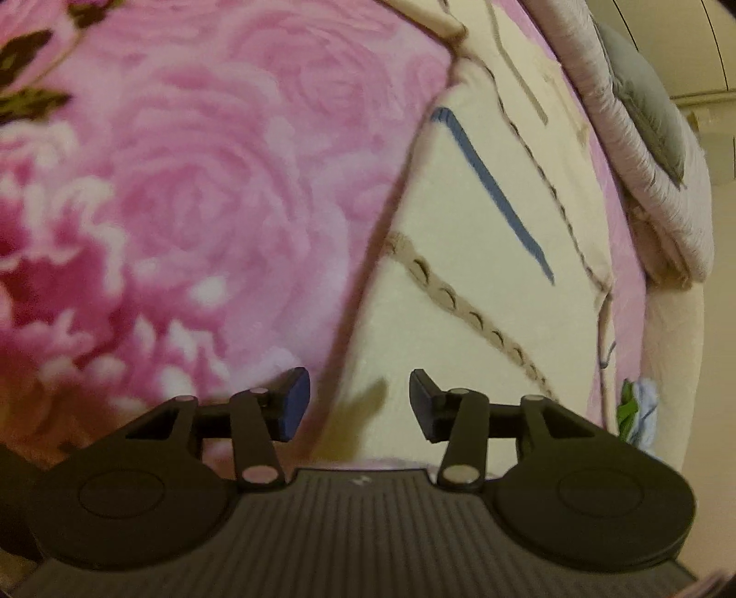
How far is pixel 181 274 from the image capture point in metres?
0.099

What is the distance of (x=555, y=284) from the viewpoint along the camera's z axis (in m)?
0.316

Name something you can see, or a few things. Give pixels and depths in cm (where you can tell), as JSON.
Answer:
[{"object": "cream knit sweater", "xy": [468, 239], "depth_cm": 20.6}, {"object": "pink rose-print blanket", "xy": [207, 193], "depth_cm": 10.5}, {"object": "rolled off-white quilt", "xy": [643, 161]}, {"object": "grey cushion", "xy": [648, 106]}]

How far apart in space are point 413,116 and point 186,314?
16.5 cm

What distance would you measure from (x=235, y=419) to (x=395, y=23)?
0.254 meters

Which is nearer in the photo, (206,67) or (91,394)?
(91,394)

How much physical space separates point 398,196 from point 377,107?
0.173ft

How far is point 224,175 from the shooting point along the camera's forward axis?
0.109m

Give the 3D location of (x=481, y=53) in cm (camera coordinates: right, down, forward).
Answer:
(11.4, -24.5, 24.4)

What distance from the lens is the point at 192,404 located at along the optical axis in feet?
0.281

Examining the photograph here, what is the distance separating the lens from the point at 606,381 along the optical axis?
542mm

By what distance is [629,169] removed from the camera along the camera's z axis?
628 mm

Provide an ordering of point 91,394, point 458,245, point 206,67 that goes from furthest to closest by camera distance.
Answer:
point 458,245 > point 206,67 > point 91,394

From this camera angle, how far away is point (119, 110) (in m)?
0.079

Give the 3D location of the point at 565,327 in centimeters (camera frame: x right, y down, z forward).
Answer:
(23.3, 2.4, 34.0)

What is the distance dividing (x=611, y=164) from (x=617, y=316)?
403 millimetres

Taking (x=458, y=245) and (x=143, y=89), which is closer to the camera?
(x=143, y=89)

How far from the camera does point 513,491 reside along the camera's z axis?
0.053 meters
